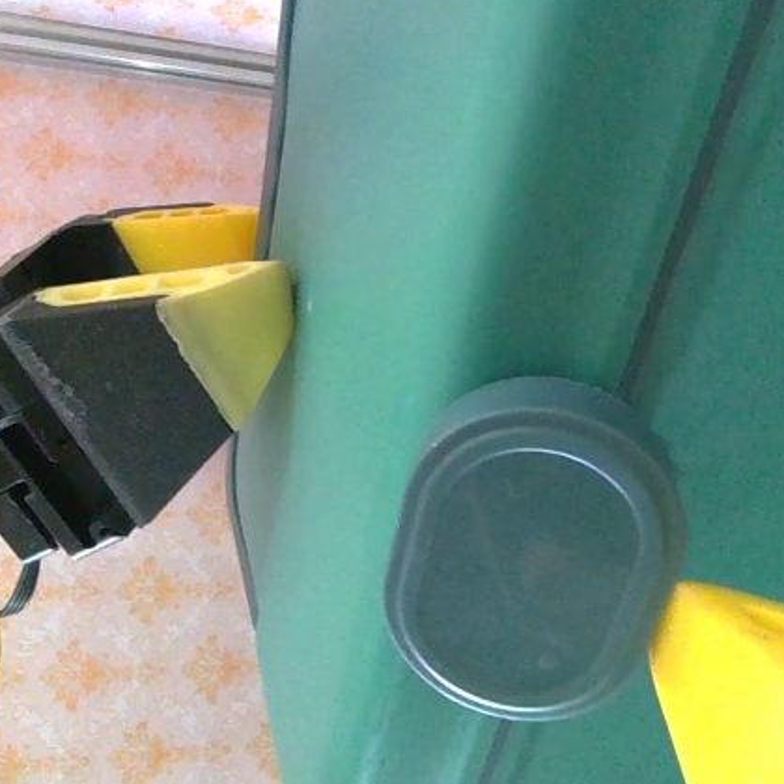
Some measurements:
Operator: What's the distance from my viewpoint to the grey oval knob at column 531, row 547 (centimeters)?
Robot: Close to 9.3 cm.
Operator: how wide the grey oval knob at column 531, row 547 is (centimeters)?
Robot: It measures about 3.5 cm.
